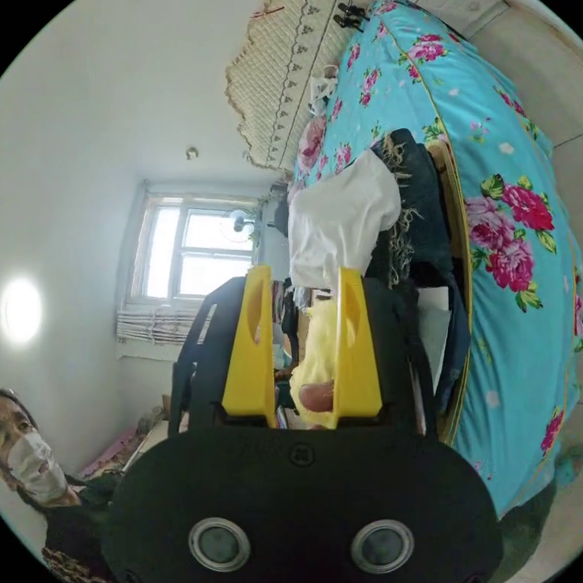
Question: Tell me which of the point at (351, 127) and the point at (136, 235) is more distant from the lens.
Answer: the point at (136, 235)

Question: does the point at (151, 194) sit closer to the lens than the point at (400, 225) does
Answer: no

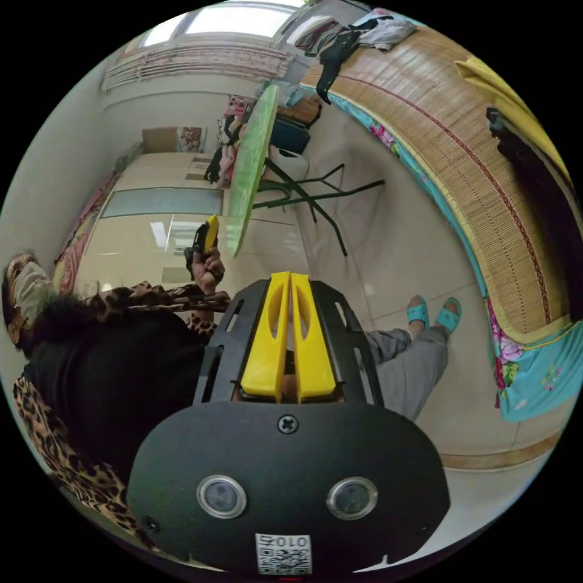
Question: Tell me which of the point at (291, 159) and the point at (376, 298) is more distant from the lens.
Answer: the point at (291, 159)

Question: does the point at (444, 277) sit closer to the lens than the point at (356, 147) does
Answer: yes

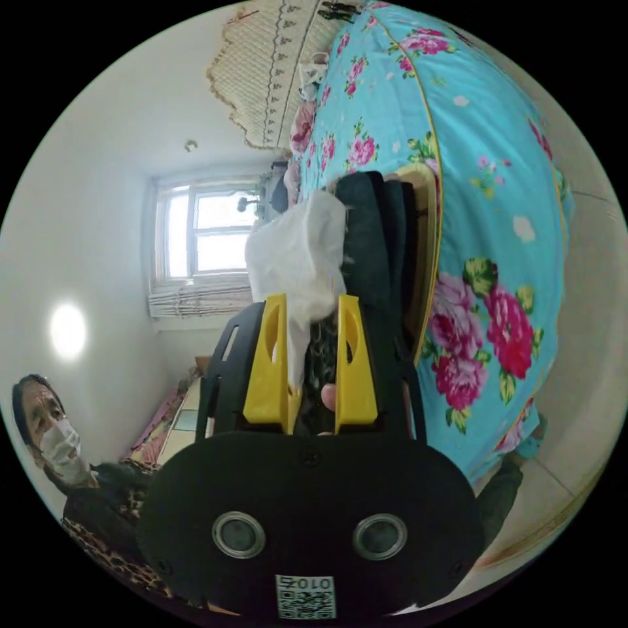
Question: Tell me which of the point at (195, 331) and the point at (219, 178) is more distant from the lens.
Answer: the point at (195, 331)

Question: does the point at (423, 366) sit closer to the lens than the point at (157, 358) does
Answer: yes

